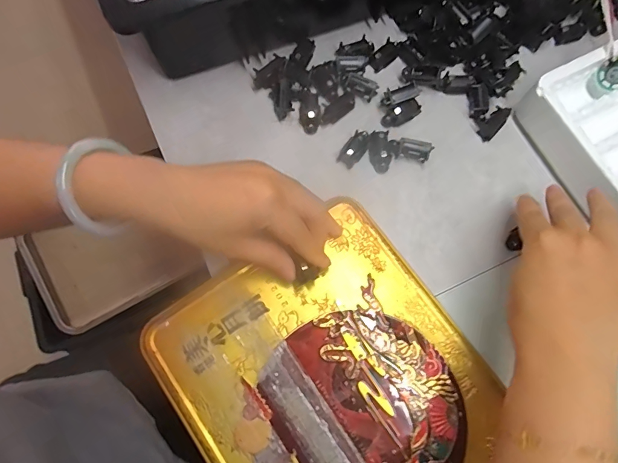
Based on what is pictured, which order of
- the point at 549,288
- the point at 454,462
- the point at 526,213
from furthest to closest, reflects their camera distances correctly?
1. the point at 526,213
2. the point at 454,462
3. the point at 549,288

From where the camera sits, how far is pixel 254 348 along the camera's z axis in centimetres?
28.7

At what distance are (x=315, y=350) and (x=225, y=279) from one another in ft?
0.28

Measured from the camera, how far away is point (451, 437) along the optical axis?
0.901 ft

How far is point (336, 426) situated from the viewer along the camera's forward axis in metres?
0.27

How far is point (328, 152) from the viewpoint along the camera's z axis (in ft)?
1.14

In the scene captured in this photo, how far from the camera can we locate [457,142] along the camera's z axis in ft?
1.17

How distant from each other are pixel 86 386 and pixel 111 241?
0.50 metres

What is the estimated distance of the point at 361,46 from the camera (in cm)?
37.0

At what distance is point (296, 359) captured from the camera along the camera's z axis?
0.939 ft

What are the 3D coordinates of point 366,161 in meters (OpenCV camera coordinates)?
(0.050, -0.060, 0.345)

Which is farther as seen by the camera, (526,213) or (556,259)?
(526,213)

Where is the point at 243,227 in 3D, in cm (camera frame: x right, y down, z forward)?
(-4.1, -0.2, 25.2)

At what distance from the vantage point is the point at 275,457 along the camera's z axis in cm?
26.8

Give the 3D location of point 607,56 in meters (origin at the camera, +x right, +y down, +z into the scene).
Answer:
(0.250, -0.147, 0.333)

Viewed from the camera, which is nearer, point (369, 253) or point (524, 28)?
point (369, 253)

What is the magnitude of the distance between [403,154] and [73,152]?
25.0 centimetres

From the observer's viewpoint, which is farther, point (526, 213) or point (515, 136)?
point (515, 136)

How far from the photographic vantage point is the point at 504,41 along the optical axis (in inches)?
14.53

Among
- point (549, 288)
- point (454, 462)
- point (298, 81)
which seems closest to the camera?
point (549, 288)

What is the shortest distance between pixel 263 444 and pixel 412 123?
0.28 m

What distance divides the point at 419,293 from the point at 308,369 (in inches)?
3.93

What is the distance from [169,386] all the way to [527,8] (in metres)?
0.46
